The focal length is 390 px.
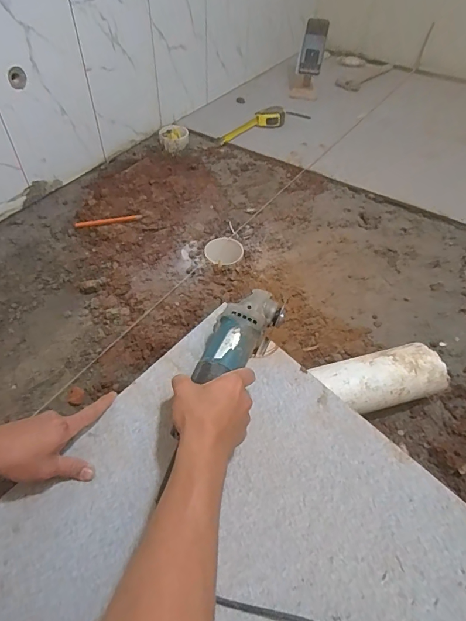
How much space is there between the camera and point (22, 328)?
0.771 m

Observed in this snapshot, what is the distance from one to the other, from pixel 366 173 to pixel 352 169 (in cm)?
4.4

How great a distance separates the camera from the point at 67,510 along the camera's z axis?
47.6cm

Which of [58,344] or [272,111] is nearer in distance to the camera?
[58,344]

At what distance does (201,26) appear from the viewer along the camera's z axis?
1.224 meters

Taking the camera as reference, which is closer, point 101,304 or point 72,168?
point 101,304

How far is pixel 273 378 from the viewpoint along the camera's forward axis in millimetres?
589

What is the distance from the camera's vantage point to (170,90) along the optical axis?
4.297 feet

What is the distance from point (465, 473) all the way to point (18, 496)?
63.2 centimetres

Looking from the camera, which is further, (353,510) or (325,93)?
(325,93)

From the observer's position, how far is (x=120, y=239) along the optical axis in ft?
3.094

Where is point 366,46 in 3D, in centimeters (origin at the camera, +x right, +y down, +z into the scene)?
(56.1, -112.1, 170.1)

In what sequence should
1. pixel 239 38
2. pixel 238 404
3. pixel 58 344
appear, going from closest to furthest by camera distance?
pixel 238 404 < pixel 58 344 < pixel 239 38

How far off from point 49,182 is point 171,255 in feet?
1.382

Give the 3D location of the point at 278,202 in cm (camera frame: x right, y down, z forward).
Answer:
(11.7, -28.7, 104.6)

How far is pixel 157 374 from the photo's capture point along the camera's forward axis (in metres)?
0.580

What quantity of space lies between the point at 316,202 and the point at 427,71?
1110mm

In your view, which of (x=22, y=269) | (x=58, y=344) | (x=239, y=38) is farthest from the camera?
(x=239, y=38)

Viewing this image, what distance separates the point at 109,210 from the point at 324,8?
1325mm

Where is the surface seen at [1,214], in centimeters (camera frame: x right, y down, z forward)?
(-58.2, -24.0, 96.1)

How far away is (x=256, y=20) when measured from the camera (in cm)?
140.2

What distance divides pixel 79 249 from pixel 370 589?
83.3 centimetres

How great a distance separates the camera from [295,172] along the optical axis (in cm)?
114.8
